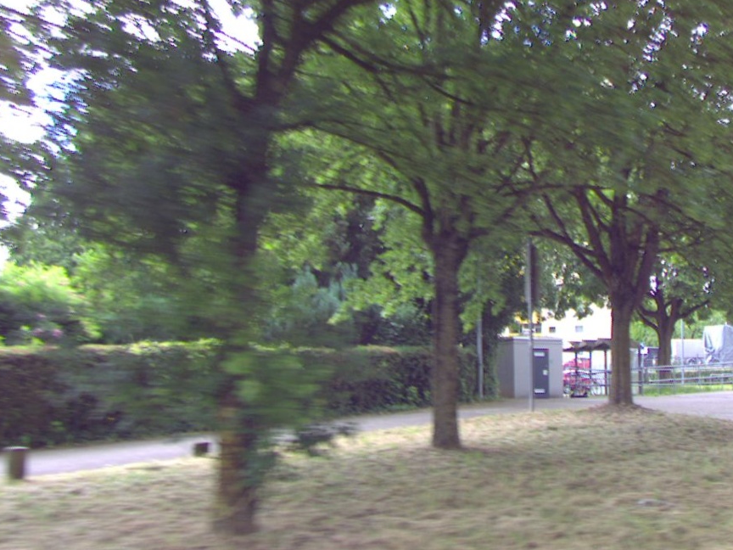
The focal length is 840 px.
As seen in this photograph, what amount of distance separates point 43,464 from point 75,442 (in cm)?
250

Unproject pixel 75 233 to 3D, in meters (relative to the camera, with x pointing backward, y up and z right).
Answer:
(-4.61, 0.21, -1.56)

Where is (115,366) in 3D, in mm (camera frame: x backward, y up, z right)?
(-4994, -519, -1476)

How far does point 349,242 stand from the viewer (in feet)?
81.1

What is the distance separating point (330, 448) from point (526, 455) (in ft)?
8.42

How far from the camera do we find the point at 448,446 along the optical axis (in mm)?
9523

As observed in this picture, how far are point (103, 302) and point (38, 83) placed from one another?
4.04 feet

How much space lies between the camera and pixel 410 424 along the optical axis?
13.7 metres

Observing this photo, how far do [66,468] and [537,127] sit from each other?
6.59m

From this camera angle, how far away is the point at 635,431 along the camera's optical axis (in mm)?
11152

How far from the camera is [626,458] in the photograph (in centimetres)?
861

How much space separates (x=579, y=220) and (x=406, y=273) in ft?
18.7

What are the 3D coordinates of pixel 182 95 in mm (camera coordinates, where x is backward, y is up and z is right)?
(-4642, 931, -992)

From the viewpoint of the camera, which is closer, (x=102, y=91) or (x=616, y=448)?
(x=102, y=91)

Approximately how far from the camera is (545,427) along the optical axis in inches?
473

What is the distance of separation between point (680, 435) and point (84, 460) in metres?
7.69

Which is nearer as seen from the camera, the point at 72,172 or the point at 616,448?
the point at 72,172

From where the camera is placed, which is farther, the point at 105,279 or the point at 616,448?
the point at 616,448

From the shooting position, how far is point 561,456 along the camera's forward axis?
8807mm

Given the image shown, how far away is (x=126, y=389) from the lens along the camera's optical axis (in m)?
5.14

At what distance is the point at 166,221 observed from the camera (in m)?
4.68

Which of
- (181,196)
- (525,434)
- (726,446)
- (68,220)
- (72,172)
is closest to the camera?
(72,172)

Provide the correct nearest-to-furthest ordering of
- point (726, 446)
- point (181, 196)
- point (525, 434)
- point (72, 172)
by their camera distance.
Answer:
point (72, 172), point (181, 196), point (726, 446), point (525, 434)
